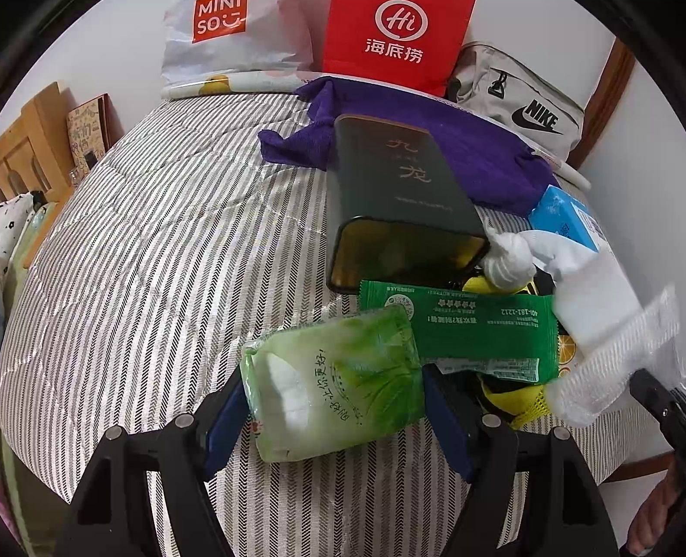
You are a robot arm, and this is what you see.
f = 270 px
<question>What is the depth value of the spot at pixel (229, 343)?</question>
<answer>13.1 centimeters</answer>
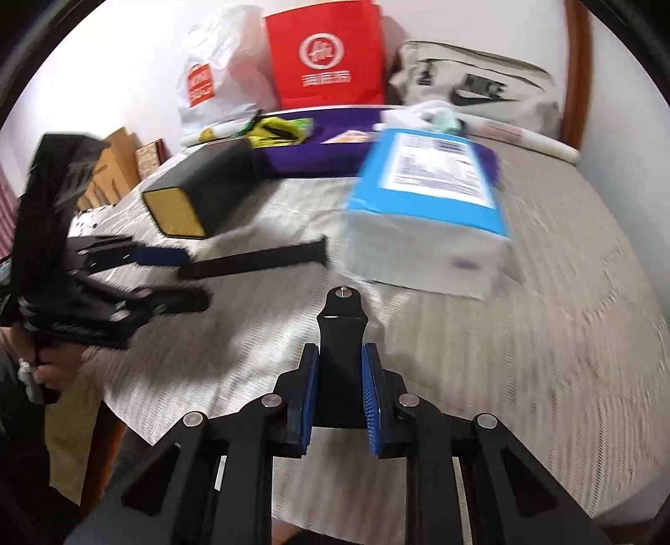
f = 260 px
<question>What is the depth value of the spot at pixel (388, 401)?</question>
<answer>7.9 centimeters</answer>
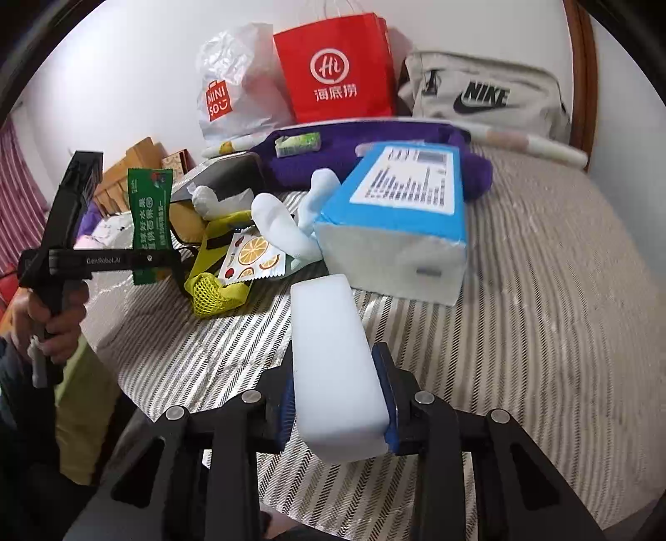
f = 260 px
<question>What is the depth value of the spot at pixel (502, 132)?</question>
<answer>32.8 centimeters</answer>
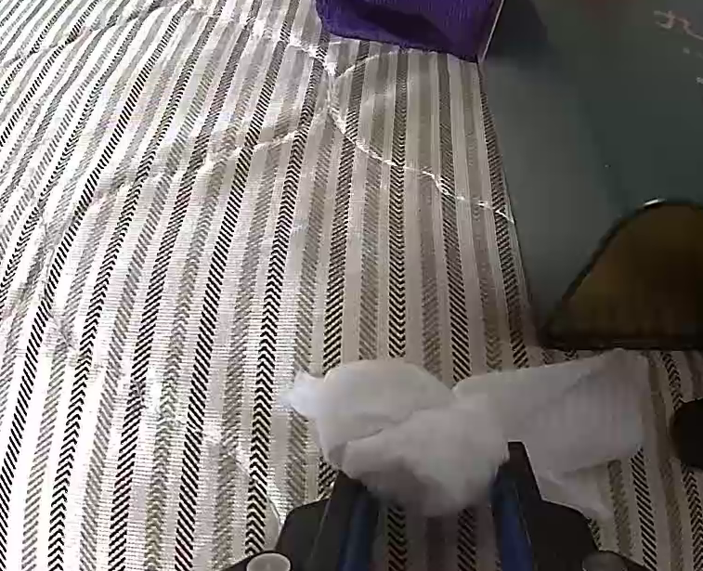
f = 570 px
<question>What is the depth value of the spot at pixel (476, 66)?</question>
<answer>20.9 centimeters</answer>
